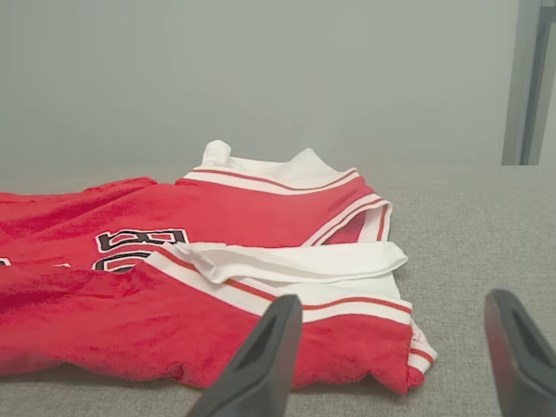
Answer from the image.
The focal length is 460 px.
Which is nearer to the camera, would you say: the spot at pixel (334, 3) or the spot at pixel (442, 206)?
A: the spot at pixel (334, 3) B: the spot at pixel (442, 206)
B: the spot at pixel (442, 206)
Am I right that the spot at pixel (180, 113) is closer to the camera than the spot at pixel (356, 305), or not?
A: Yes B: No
B: No
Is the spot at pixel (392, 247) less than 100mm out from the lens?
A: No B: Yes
A: No
